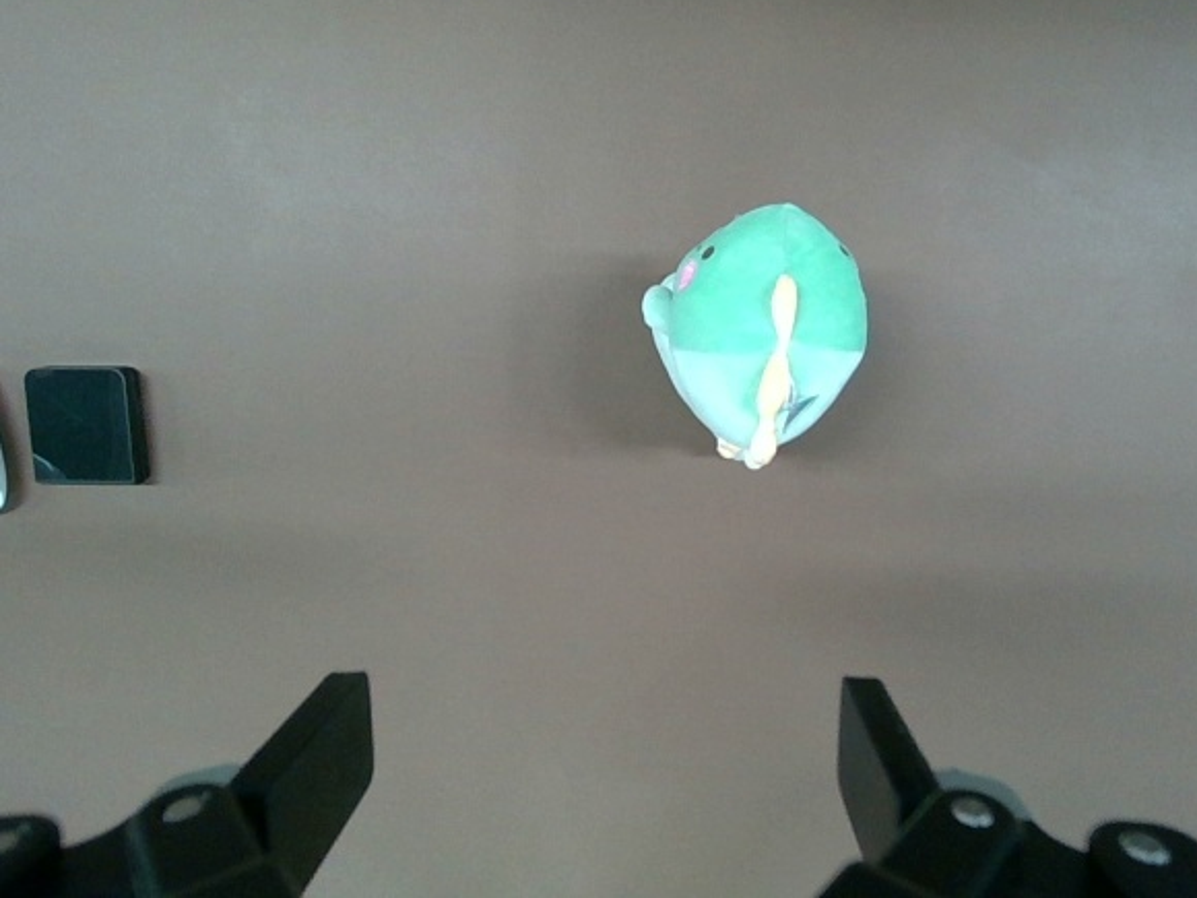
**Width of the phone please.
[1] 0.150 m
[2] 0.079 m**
[2] 0.079 m

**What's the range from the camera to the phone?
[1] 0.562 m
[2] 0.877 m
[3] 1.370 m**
[1] 0.562 m

